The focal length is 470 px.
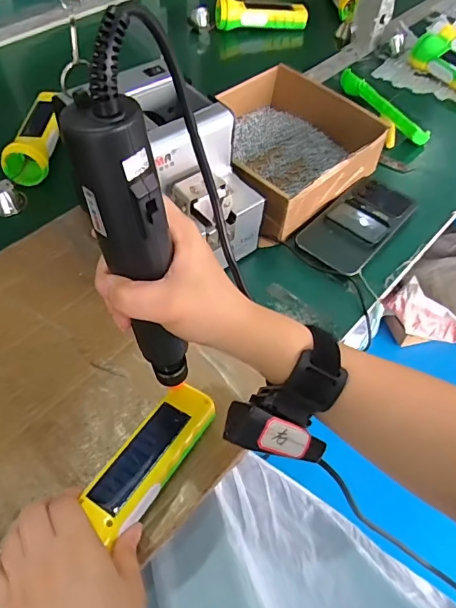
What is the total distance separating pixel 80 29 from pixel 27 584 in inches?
36.31

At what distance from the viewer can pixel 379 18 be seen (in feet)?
2.526

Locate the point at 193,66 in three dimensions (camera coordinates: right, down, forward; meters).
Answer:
(-0.083, -0.564, 1.108)

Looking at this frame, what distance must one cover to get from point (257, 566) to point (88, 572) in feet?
0.597

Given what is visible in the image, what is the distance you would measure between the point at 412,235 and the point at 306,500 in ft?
1.088

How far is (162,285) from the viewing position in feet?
0.886

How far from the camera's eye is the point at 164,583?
1.287ft

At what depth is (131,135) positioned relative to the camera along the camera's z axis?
8.37 inches

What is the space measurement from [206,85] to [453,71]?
615 millimetres

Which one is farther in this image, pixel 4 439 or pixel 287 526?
pixel 287 526

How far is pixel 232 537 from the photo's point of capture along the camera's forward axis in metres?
0.404

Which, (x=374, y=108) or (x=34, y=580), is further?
(x=374, y=108)

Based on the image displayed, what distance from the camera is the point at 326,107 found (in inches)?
24.70

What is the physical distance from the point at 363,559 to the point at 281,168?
0.455 metres

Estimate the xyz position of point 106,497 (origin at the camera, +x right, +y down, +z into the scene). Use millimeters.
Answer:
(-88, 141, 339)

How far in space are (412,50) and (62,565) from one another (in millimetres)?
851

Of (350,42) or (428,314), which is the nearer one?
(350,42)

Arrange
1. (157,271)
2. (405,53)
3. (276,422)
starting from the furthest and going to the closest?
(405,53), (276,422), (157,271)

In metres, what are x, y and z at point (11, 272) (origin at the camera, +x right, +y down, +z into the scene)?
(-0.225, -0.033, 0.485)

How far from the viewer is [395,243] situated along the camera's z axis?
56.0cm

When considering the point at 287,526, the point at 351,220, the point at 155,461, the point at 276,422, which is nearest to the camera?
the point at 276,422

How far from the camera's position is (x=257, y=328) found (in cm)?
30.3

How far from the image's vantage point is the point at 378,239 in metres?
0.538
